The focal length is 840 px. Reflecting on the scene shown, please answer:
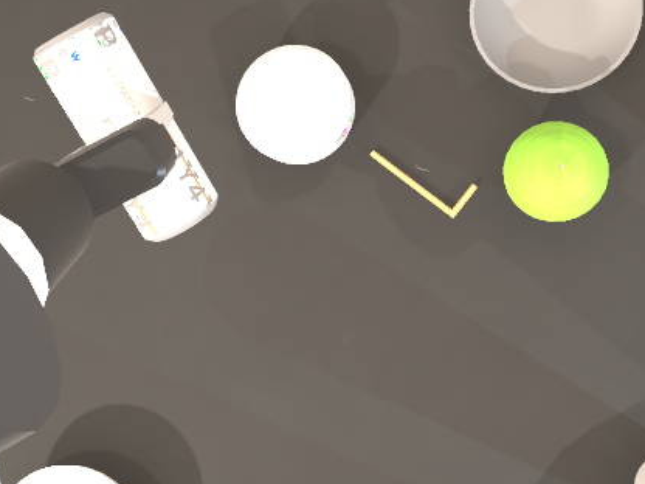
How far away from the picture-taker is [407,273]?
61.9cm

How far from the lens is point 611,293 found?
597 millimetres

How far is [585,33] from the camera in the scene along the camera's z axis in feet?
1.96

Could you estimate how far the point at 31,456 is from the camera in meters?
0.66

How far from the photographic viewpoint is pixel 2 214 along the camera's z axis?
299 millimetres

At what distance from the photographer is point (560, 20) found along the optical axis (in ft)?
1.97
